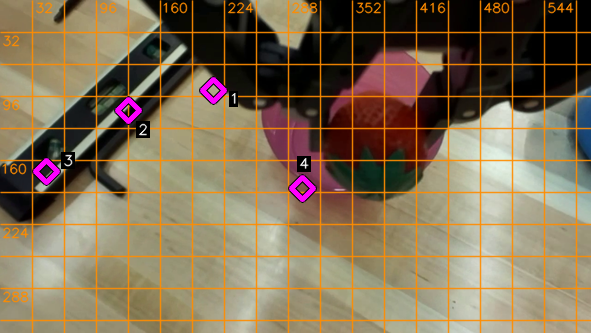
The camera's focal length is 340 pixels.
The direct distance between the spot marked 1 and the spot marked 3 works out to 0.143 m.
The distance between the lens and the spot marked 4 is 0.257 m.
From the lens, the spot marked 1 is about 0.292 m away.
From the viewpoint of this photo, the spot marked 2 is 0.279 m away.
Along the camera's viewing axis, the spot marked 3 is 0.260 m out.
